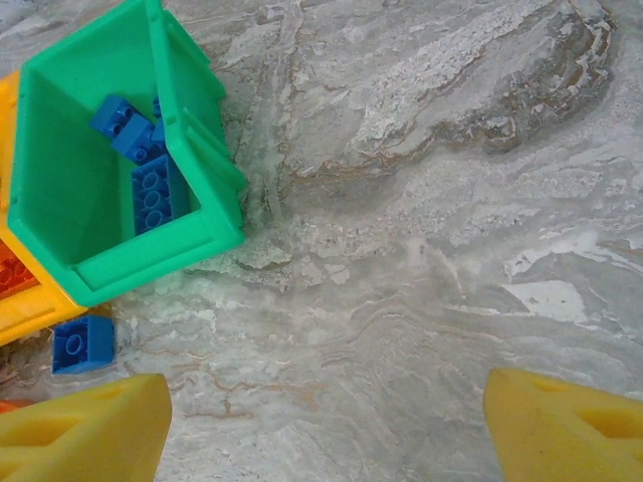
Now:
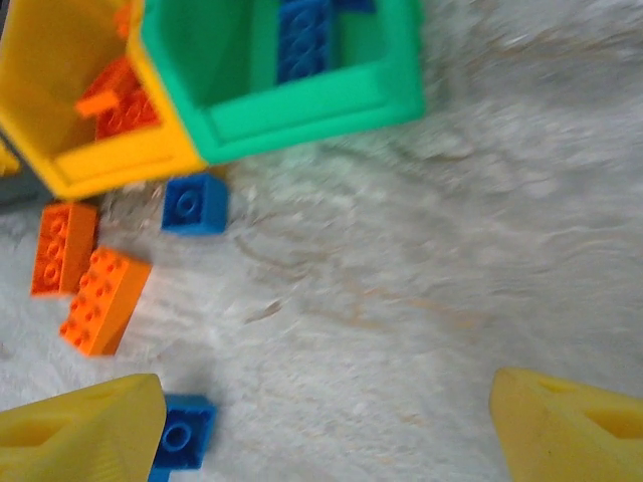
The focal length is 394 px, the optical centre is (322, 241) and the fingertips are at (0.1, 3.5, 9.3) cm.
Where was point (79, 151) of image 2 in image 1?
out of view
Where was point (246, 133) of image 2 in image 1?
[112, 279]
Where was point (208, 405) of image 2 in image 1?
out of view
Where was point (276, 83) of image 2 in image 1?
[135, 232]
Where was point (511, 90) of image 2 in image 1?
[311, 207]
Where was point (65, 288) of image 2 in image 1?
out of view
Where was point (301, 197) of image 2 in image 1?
[174, 317]
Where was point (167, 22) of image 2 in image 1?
[29, 210]
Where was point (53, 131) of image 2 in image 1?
out of view
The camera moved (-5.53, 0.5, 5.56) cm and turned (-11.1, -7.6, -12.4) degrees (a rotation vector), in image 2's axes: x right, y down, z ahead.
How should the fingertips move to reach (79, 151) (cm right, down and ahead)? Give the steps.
Match in image 1: out of view, so can't triangulate
Depth by eye ≈ 23.7 cm
Right of the camera ≈ -14.8 cm
Down from the camera ≈ -5.5 cm
Offset = (right, down, depth) − fingertips = (-14.8, -5.5, 23.7) − (0.1, 3.5, 9.3) = (-14.9, -9.0, 14.4) cm
Between the fingers? no
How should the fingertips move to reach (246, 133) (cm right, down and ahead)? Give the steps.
Match in image 1: (112, 279)
Lens distortion: small
Corrected for the turn = (112, 279) rotated by (11.1, 7.6, 12.4) degrees = (178, 165)
Parallax in x = 178 − 246 = -68 px
Pixels from centre = 178 − 322 = -144 px
Depth = (focal length × move right − pixels from centre × move ahead) ÷ parallax = (394 × (-5.53) − (-144) × 5.56) ÷ (-68) = (-2178.82 − (-800.64)) ÷ (-68) = -1378.18 ÷ (-68) = 20.3 cm
Right of the camera = (x − centre x) × depth ÷ focal length = (246 − 322) × 20.3 ÷ 394 = -3.9 cm
Down from the camera = (y − centre y) × depth ÷ focal length = (133 − 241) × 20.3 ÷ 394 = -5.6 cm
Offset = (right, down, depth) − fingertips = (-3.9, -5.6, 20.3) − (0.1, 3.5, 9.3) = (-4.0, -9.1, 11.0) cm
Between the fingers? no
